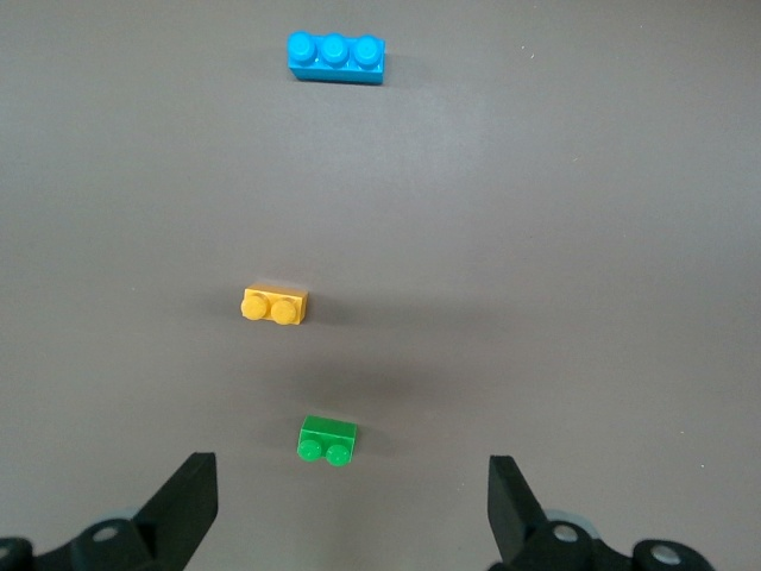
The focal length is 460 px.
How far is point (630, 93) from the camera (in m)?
0.495
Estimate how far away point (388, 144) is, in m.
0.504
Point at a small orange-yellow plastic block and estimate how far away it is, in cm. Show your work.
Pixel: (276, 303)
Edge pixels: (243, 299), (304, 309)
Span in pixels = √((304 − 243)² + (309 − 299)²) = 62 px
True span ≈ 6.4 cm
Depth = focal length × true span / span in pixels = 460 × 6.4 / 62 = 47.5 cm
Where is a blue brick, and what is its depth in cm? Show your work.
Pixel: (318, 58)
Edge pixels: (288, 55), (384, 60)
Span in pixels = √((384 − 288)² + (60 − 55)²) = 96 px
True span ≈ 9.4 cm
Depth = focal length × true span / span in pixels = 460 × 9.4 / 96 = 45.0 cm
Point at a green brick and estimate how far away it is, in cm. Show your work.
Pixel: (326, 439)
Edge pixels: (300, 436), (353, 446)
Span in pixels = √((353 − 300)² + (446 − 436)²) = 54 px
True span ≈ 6.1 cm
Depth = focal length × true span / span in pixels = 460 × 6.1 / 54 = 52.0 cm
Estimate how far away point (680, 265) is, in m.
0.529
